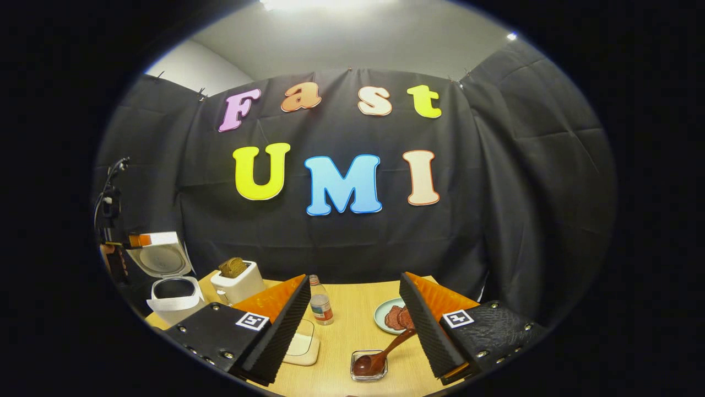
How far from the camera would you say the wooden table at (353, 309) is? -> 52.9 cm.
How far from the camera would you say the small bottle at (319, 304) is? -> 42.5 cm.
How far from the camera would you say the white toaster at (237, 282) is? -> 44.1 cm.
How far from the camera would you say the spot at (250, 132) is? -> 79.0 cm.
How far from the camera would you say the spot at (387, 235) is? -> 80.4 cm.
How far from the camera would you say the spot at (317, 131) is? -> 81.8 cm.
